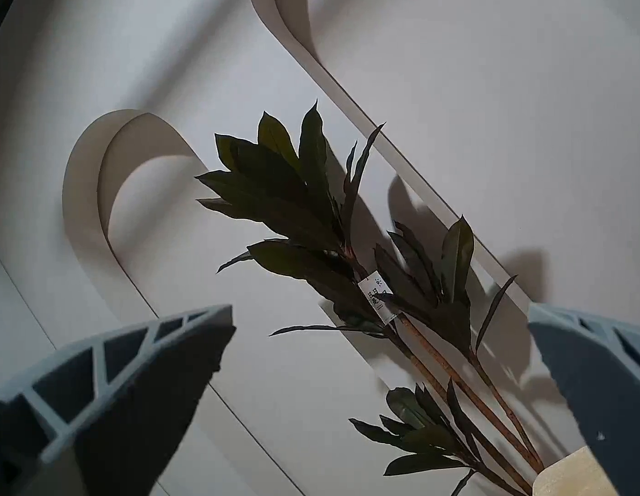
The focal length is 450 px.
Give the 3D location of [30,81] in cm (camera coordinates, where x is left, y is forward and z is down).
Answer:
(127.2, 184.3, -68.8)

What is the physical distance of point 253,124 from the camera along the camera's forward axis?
56.52 inches

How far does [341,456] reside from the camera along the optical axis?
1828 millimetres

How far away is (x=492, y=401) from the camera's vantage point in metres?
1.31

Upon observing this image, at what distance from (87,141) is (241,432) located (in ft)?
4.47

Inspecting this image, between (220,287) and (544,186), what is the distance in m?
1.29

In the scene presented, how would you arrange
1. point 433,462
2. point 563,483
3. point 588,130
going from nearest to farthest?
point 563,483
point 433,462
point 588,130

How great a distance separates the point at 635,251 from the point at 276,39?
1.30 m

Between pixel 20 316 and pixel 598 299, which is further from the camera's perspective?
pixel 20 316

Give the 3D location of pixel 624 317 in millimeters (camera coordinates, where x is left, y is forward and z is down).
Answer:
(-944, 1268, 241)

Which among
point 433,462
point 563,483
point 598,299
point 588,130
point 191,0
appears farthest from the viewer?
point 191,0

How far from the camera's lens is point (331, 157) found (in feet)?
4.40

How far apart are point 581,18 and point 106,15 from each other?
167.3 cm

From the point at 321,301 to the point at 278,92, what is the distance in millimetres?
719

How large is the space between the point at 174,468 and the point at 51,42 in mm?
1860

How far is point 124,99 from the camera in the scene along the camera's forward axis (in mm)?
1637

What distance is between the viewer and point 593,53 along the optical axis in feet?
3.69

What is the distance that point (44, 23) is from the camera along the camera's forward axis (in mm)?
1752

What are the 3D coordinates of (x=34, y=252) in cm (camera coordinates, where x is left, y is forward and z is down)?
(128.2, 201.9, 4.0)

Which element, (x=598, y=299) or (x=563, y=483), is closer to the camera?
(x=563, y=483)

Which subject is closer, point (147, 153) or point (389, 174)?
point (389, 174)

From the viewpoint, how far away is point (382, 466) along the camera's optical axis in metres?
1.75

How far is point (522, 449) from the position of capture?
1.11 meters
